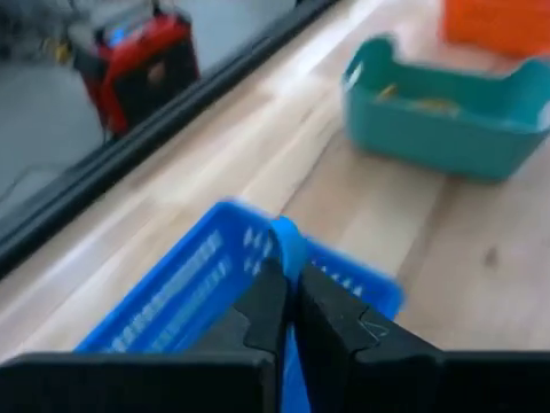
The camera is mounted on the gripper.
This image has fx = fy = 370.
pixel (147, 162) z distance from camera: 12.8 inches
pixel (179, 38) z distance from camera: 61.9 inches
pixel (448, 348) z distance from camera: 8.6 inches
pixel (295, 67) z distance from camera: 16.5 inches
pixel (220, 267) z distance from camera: 9.0 inches
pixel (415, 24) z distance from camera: 18.5 inches
